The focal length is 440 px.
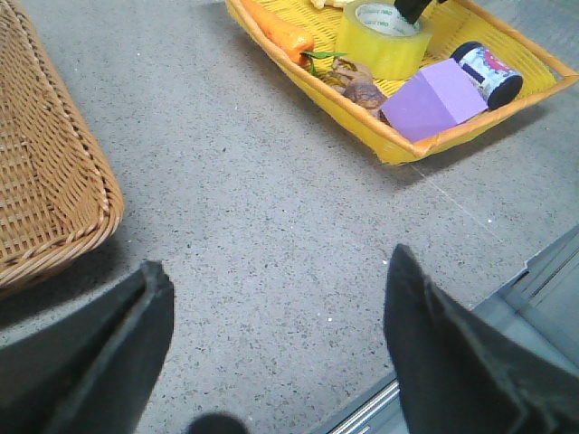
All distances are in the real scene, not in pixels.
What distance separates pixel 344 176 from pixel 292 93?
138 millimetres

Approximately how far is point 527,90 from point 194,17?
0.43 meters

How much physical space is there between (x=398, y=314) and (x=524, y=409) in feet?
0.14

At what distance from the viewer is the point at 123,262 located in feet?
1.07

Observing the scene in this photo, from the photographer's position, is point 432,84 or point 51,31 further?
point 51,31

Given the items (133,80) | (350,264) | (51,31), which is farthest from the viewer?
(51,31)

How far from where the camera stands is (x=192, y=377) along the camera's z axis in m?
0.28

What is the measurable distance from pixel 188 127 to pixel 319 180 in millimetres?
143

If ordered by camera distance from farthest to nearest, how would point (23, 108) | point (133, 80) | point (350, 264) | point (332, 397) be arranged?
point (133, 80) → point (23, 108) → point (350, 264) → point (332, 397)

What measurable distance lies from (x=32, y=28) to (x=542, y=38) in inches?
27.33

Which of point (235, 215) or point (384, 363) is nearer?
point (384, 363)

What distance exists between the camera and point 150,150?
16.19 inches

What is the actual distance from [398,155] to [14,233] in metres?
0.30

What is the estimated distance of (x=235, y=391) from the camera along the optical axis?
0.898ft

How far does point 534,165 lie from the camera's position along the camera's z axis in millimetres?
467

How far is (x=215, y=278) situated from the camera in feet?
1.07

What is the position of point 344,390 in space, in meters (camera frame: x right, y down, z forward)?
(0.034, 0.122, 0.282)

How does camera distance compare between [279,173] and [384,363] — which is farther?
[279,173]

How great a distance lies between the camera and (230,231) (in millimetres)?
358

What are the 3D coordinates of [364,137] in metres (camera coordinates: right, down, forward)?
(0.068, -0.054, 0.408)

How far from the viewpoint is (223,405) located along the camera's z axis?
26.8 centimetres

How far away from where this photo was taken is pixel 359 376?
0.950ft

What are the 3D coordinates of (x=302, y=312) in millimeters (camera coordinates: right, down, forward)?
(9, 82, 316)
